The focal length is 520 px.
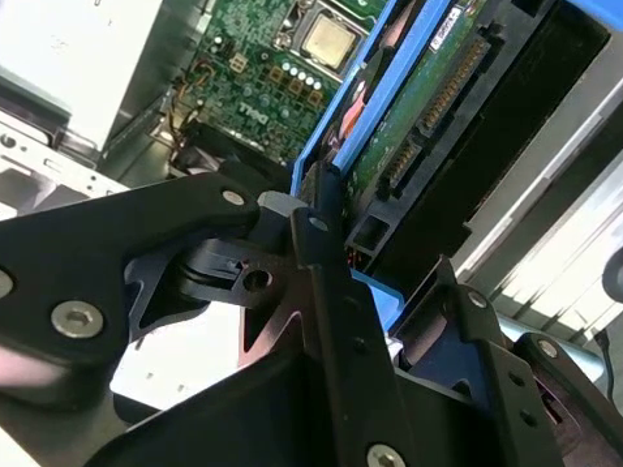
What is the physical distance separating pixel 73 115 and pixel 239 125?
163mm

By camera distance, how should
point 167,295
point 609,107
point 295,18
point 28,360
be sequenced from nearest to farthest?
point 28,360, point 167,295, point 609,107, point 295,18

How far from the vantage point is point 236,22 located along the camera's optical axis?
0.408 meters

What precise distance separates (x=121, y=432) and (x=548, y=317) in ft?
1.872

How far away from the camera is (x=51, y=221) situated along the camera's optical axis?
0.277ft

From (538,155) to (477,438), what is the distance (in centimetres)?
27.7

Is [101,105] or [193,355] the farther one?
[193,355]

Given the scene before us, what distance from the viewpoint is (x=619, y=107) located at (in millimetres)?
279

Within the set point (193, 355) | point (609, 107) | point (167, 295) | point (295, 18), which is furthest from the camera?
point (193, 355)

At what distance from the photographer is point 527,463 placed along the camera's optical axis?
0.076 meters

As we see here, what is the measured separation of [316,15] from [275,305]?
33.7 centimetres

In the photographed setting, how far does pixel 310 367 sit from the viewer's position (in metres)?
0.082

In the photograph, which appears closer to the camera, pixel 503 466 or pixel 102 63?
pixel 503 466

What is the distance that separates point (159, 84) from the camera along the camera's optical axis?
0.393 m

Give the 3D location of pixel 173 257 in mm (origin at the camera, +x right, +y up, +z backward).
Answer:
(-28, -5, -107)

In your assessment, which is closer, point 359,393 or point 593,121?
point 359,393

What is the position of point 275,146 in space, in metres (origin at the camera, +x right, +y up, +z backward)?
(-0.031, 0.076, -0.456)

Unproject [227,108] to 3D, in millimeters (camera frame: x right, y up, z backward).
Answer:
(-70, 105, -441)

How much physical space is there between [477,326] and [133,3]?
0.249 meters

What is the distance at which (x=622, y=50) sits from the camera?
0.299m

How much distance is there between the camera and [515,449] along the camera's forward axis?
78 millimetres

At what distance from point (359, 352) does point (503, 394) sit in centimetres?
2.9

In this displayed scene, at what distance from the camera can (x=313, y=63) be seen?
41.8 cm
